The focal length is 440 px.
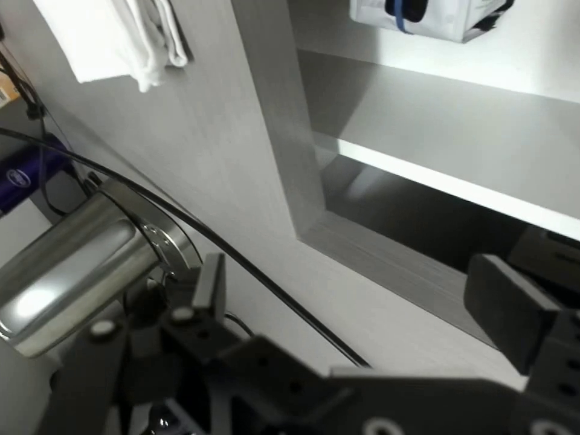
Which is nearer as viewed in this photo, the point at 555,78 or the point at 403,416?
the point at 403,416

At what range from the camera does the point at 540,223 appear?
287 mm

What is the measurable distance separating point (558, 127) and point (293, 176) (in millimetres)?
183

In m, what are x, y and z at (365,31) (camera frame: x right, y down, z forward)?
(0.066, -0.163, 0.393)

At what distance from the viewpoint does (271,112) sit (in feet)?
0.912

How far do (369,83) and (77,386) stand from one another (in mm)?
362

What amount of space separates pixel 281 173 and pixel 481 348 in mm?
170

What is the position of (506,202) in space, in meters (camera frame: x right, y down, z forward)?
(0.137, -0.009, 0.292)

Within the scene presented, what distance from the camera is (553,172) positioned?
0.293 metres

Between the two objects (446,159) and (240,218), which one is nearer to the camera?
(446,159)

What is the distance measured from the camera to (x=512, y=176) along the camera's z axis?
298 mm

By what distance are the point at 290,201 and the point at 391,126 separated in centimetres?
10.1

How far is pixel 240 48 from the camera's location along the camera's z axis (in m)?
0.245

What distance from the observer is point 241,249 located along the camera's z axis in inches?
18.34

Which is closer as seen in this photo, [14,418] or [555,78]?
[555,78]

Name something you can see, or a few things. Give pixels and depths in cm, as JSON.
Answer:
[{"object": "steel kettle", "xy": [73, 278], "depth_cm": 56.0}]

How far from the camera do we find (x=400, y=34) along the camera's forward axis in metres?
0.376

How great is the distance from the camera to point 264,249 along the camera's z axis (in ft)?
1.384
